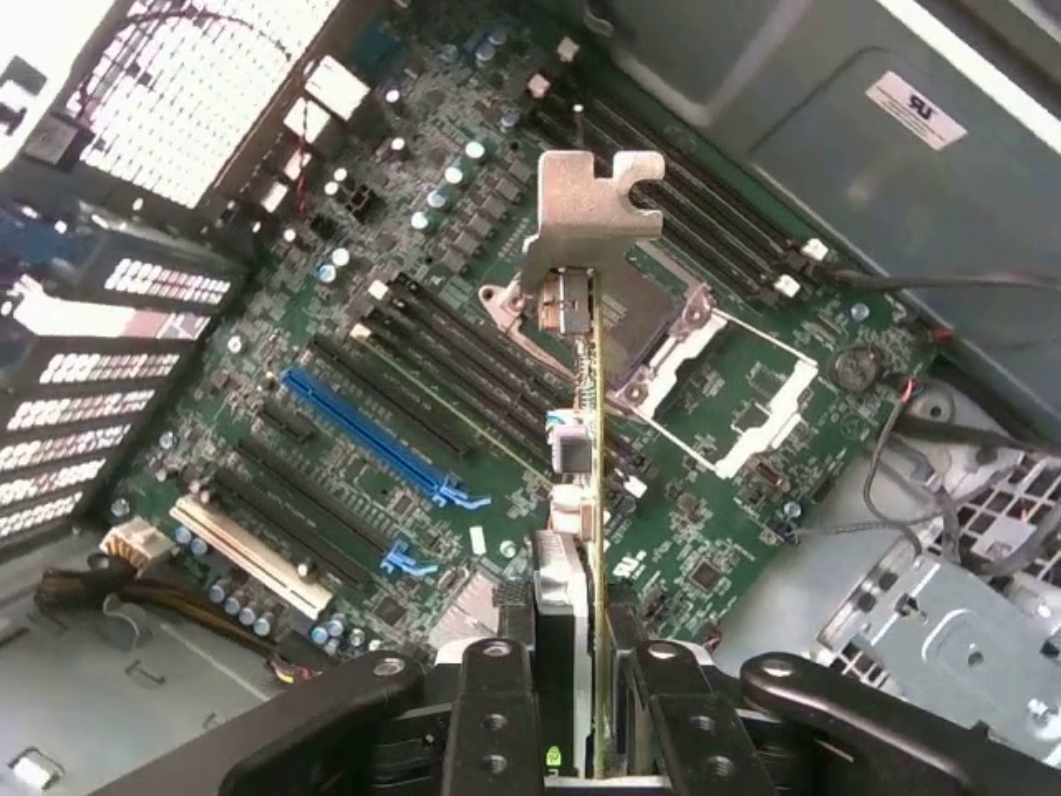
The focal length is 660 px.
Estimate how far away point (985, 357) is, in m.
0.306
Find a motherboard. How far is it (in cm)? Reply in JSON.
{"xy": [348, 463], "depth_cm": 31.7}
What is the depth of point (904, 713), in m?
0.089
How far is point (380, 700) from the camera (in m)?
0.092
